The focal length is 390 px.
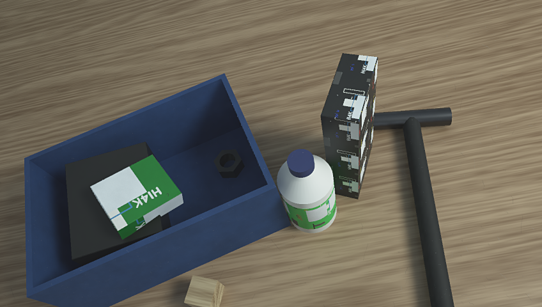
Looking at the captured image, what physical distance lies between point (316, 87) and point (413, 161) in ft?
0.703

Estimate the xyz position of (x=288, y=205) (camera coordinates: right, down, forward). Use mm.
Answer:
(21, 63, 474)

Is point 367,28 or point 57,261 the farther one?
point 367,28

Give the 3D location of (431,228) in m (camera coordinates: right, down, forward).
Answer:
(0.197, 0.092, 0.479)

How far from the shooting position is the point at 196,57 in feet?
2.479

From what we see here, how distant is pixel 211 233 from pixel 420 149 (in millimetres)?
304

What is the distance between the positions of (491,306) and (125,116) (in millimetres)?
518

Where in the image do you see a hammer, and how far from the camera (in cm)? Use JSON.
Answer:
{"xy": [424, 193], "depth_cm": 50.4}

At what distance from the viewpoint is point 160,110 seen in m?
0.550

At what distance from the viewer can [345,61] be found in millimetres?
432

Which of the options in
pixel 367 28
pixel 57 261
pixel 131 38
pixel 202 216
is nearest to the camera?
pixel 202 216

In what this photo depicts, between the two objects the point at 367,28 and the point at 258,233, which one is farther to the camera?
the point at 367,28

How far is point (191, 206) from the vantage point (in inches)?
22.95

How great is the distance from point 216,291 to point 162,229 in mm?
105

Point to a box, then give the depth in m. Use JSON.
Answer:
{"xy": [137, 195], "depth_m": 0.473}

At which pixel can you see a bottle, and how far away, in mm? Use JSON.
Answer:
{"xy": [307, 191], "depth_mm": 442}

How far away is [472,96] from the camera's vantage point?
59.5 cm

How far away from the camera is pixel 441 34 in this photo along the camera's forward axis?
67.1 cm

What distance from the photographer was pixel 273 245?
0.531 meters

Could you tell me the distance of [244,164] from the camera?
60.5cm
